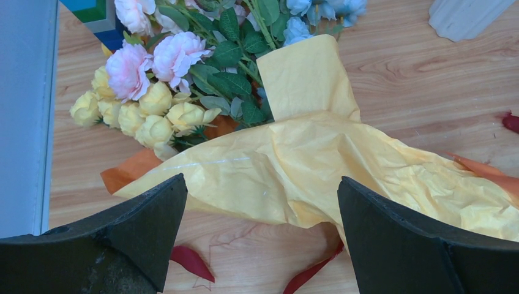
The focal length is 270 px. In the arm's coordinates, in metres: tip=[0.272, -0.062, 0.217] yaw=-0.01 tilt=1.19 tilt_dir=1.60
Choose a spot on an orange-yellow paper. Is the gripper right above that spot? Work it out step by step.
Orange-yellow paper: at (264, 173)
Spot straight below the gripper: (271, 202)
Gap right in the picture ≈ -0.006 m
Gap up in the picture ≈ 0.025 m
Picture right, in the arm's axes = (cos(yaw), sin(yaw)) = (cos(-0.01), sin(-0.01)) = (1.000, -0.010)
Picture up, in the arm's axes = (-sin(yaw), cos(yaw)) = (0.010, 1.000)
Move = gap right * picture right + gap up * picture up = -0.006 * (1.000, -0.010) + 0.025 * (0.010, 1.000) = (-0.006, 0.025) m
Target = tip + move = (0.272, -0.062) + (-0.006, 0.025) = (0.266, -0.037) m
Length of the move = sqrt((-0.006)^2 + 0.025^2) = 0.026 m
Lined up (within 0.02 m)? 0.026 >= 0.02, so no
